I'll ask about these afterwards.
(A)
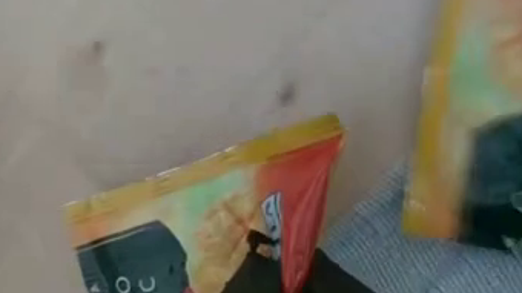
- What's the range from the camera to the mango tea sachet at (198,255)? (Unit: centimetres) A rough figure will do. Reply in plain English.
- Roughly 11cm.
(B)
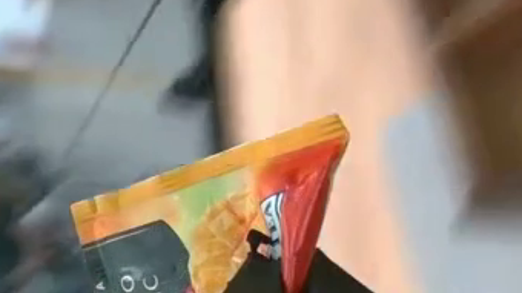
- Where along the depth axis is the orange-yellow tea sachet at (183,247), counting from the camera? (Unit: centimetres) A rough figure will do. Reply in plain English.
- Looks like 11cm.
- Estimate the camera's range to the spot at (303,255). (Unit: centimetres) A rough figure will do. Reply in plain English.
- The depth is 10cm.
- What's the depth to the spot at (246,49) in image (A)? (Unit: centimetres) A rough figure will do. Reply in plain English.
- The spot at (246,49) in image (A) sits about 12cm away.
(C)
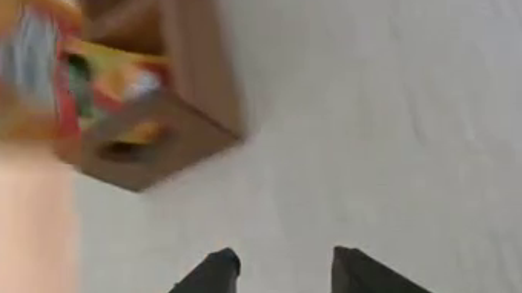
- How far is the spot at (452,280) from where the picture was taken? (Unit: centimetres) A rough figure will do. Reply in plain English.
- Maybe 19cm.
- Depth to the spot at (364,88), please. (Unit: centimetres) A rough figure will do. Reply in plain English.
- It's 24cm away.
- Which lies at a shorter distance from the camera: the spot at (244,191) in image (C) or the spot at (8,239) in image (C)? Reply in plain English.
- the spot at (244,191) in image (C)
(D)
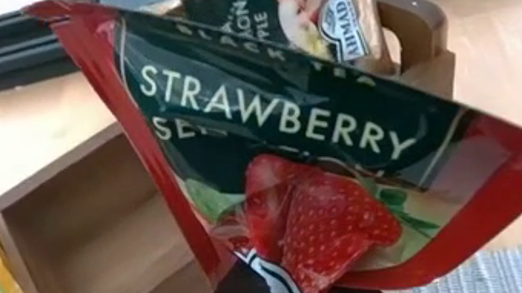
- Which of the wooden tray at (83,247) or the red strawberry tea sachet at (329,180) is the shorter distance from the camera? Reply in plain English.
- The closer one is the red strawberry tea sachet.
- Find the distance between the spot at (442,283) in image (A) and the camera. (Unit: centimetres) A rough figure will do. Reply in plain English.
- 11cm, roughly.
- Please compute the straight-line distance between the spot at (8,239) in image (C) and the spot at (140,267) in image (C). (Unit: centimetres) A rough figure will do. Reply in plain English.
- approx 13cm
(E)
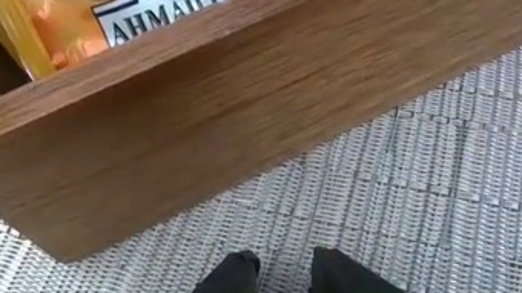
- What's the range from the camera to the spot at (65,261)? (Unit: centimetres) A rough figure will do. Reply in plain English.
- I'd say 10cm.
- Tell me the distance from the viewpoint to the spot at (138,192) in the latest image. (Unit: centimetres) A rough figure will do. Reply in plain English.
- The depth is 9cm.
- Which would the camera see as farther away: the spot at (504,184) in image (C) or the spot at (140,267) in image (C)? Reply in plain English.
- The spot at (140,267) in image (C), by depth.
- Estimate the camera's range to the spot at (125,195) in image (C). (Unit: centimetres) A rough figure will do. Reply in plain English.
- Depth: 30cm.
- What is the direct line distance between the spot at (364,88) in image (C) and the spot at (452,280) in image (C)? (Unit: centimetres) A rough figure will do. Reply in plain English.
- My estimate is 9cm.
